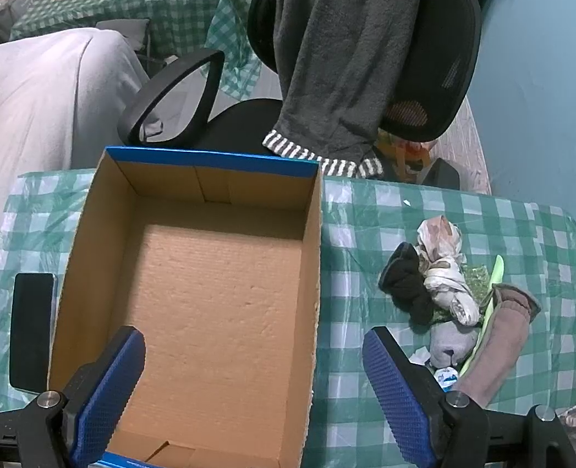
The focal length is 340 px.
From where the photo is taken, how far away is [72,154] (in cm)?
80.9

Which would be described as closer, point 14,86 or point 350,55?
point 350,55

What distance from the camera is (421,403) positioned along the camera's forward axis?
79 millimetres

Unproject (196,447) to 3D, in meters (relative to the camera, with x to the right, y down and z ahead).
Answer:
(-0.098, 0.241, 0.315)

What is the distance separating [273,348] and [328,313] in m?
0.076

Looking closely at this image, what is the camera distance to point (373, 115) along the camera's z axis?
64.2cm

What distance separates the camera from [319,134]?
0.716m

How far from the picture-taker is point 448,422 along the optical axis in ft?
0.238

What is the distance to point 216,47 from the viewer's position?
135.1 cm

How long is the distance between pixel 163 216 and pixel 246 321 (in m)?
0.167

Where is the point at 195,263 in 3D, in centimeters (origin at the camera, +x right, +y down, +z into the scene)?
(-11.0, 3.5, 39.1)

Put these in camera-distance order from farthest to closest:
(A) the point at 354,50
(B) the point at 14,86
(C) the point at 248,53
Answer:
(C) the point at 248,53 > (B) the point at 14,86 > (A) the point at 354,50

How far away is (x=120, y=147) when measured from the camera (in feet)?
1.023

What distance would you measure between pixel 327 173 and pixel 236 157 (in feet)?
1.283

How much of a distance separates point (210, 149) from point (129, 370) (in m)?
0.670

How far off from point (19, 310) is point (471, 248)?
2.069 feet

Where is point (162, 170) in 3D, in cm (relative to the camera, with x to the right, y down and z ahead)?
(-13.6, -7.0, 34.7)

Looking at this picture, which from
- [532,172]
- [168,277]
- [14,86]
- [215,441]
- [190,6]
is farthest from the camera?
[190,6]

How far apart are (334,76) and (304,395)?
0.588m

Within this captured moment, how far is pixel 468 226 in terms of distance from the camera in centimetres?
44.4

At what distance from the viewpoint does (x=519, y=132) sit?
2.251ft

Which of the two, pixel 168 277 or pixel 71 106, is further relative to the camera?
pixel 71 106
